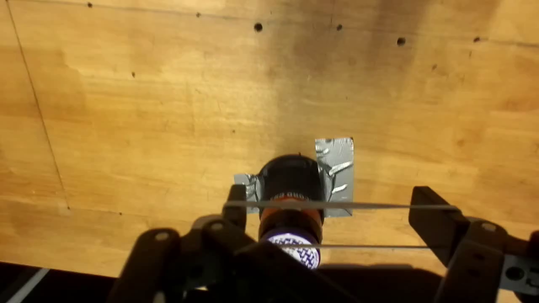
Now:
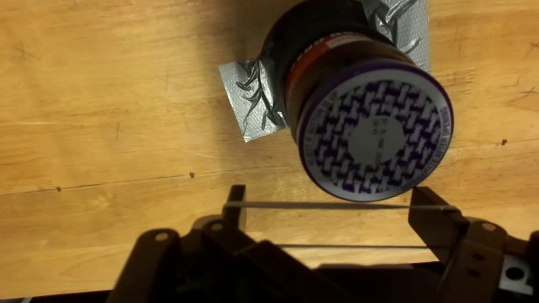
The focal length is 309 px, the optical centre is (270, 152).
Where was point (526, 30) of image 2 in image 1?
[406, 195]
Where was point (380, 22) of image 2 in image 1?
[326, 174]
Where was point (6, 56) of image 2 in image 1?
[118, 142]
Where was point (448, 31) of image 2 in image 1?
[363, 185]
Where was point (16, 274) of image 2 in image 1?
[74, 256]
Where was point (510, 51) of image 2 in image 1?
[397, 203]
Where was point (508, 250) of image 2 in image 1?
on the gripper
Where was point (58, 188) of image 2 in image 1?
[120, 213]
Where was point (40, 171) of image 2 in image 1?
[113, 202]
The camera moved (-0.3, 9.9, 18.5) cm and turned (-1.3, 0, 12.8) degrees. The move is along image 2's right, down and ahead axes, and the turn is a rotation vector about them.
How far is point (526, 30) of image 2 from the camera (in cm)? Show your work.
Same point in image 1: (406, 195)
Lens distortion: small
Without the rotation = (406, 195) rotated by (1.3, 0, -12.8) degrees = (411, 157)
Parallax in y = 157 − 30 = 127 px
Pixels from centre = 157 − 152 = 5 px
Depth = (focal length × move down − pixels from centre × move ahead) ÷ parallax = (309 × 9.9 − 5 × 18.5) ÷ 127 = (3059.1 − 92.5) ÷ 127 = 2966.6 ÷ 127 = 23.4 cm
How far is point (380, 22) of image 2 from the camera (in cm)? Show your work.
Same point in image 1: (326, 174)
Lens distortion: small
Without the rotation = (326, 174) rotated by (1.3, 0, -12.8) degrees = (329, 154)
Parallax in y = 154 − 22 = 132 px
Pixels from centre = 154 − 152 = 2 px
Depth = (focal length × move down − pixels from centre × move ahead) ÷ parallax = (309 × 9.9 − 2 × 18.5) ÷ 132 = (3059.1 − 37) ÷ 132 = 3022.1 ÷ 132 = 22.9 cm
